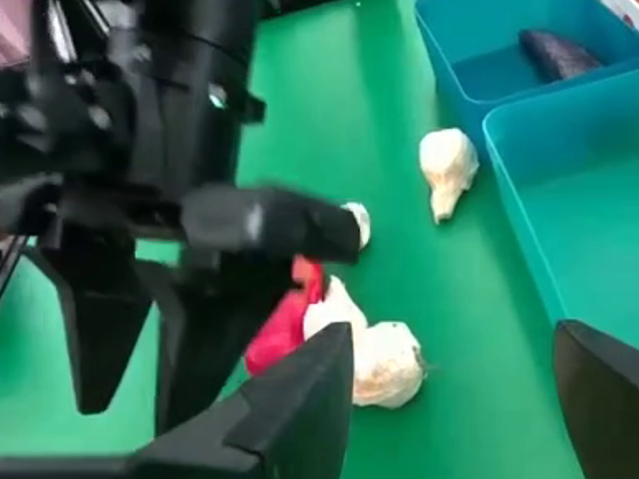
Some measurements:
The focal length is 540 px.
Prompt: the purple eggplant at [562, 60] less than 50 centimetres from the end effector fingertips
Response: yes

